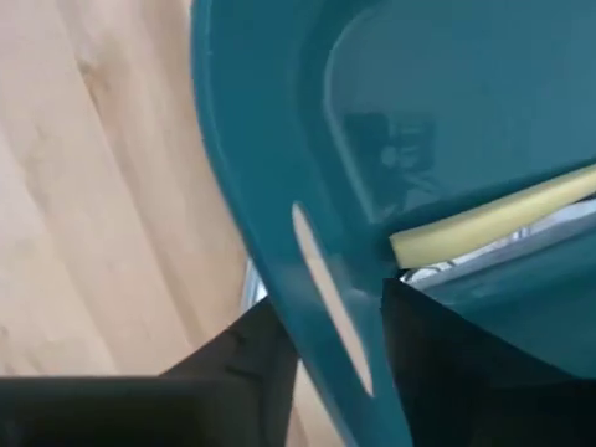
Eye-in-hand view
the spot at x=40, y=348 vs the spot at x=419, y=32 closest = spot at x=419, y=32
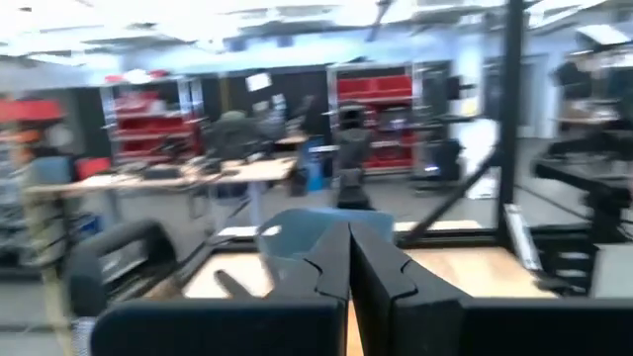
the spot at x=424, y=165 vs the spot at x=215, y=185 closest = spot at x=215, y=185
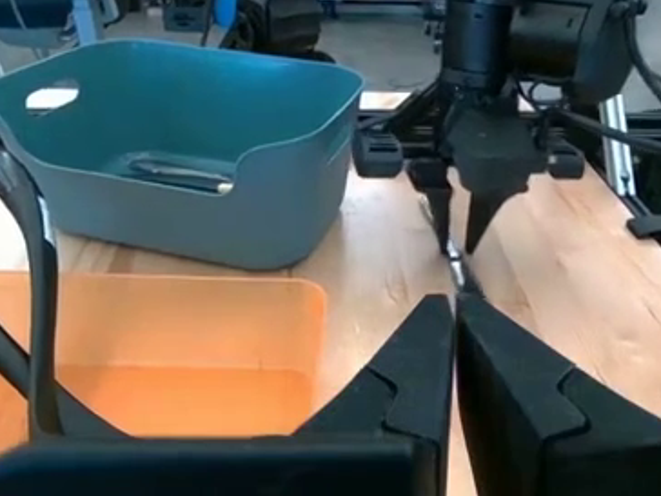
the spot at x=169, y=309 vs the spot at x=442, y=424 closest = spot at x=442, y=424
